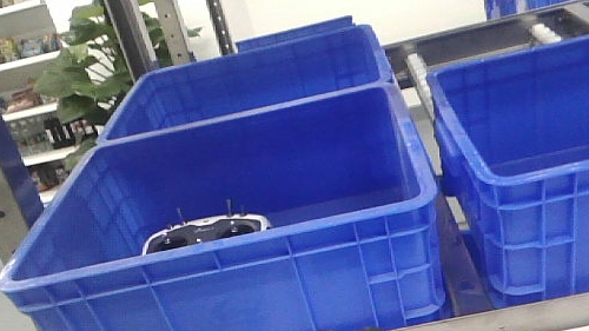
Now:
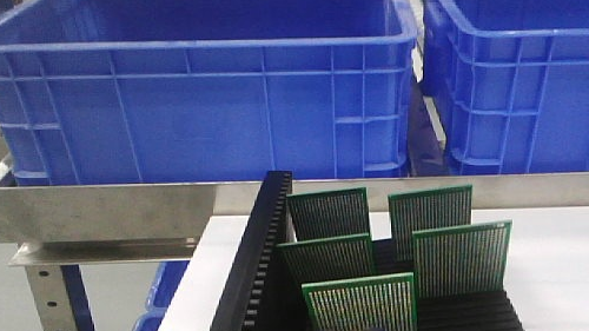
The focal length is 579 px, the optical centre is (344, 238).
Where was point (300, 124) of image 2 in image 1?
[335, 290]
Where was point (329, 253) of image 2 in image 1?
out of view
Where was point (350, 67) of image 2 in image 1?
[374, 234]
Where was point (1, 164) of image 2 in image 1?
out of view
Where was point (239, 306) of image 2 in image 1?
out of view
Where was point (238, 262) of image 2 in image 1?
out of view
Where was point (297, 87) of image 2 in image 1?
[326, 260]
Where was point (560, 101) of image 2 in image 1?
out of view
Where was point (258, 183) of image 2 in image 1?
out of view
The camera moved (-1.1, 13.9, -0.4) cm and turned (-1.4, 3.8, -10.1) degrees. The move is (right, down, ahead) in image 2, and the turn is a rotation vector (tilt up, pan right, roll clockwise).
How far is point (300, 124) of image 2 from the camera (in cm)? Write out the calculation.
Same point in image 1: (335, 290)
Lens distortion: small
Corrected for the turn = (335, 290) rotated by (1.4, -3.8, 10.1) degrees = (289, 270)
Parallax in y = 270 - 124 = 146 px
Pixels from centre = 270 - 238 = 32 px
Depth = (focal length · move down - pixels from centre · move ahead) / parallax = (579 · 13.9 - 32 · (-0.4)) / 146 = (8048.1 - (-12.8)) / 146 = 8060.9 / 146 = 55.2 cm
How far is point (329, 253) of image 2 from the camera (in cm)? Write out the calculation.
Same point in image 1: out of view, so can't triangulate
Estimated depth ≈ 36.9 cm
